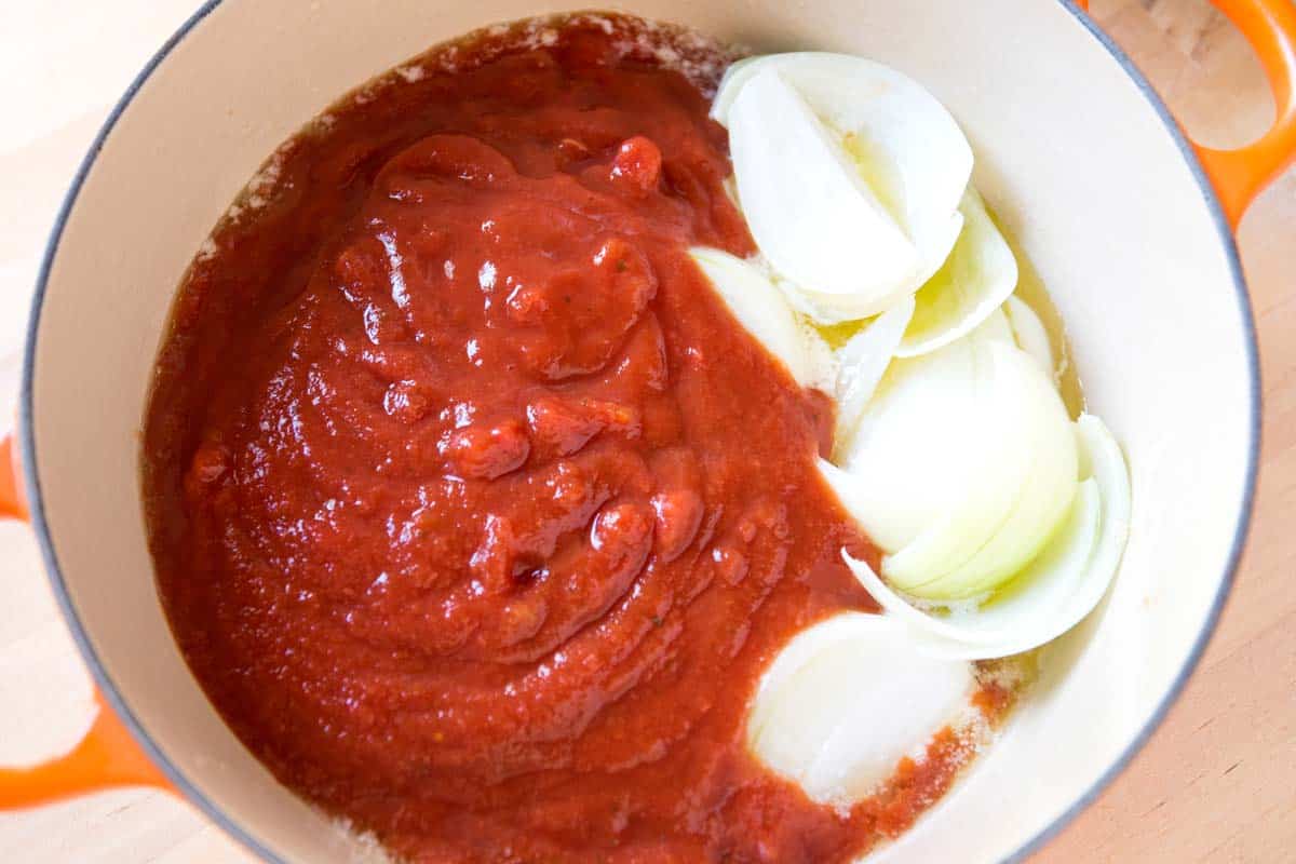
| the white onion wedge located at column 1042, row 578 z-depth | 41 cm |
